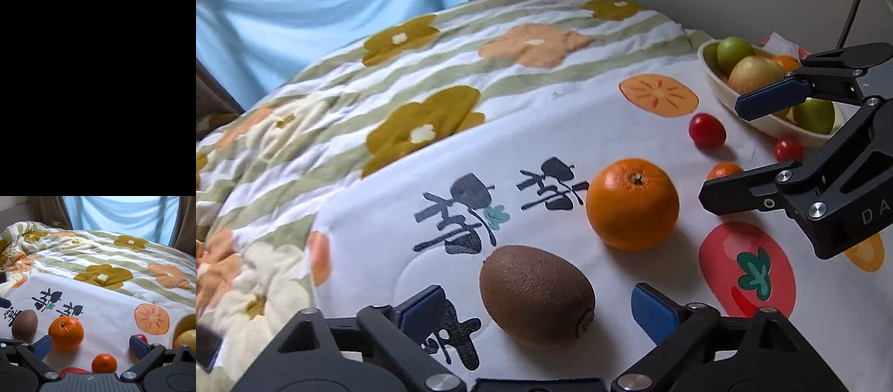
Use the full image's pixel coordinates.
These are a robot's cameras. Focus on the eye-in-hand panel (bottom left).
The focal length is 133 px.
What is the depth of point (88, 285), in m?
0.329
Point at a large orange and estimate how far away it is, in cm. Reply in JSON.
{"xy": [66, 333], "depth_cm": 19.3}
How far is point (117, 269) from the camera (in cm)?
69.4
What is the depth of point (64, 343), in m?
0.195
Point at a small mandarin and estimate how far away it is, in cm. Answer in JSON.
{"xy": [104, 363], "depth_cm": 17.0}
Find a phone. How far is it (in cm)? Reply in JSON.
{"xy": [0, 278], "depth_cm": 69.3}
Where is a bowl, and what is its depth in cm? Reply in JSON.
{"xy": [175, 324], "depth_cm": 20.1}
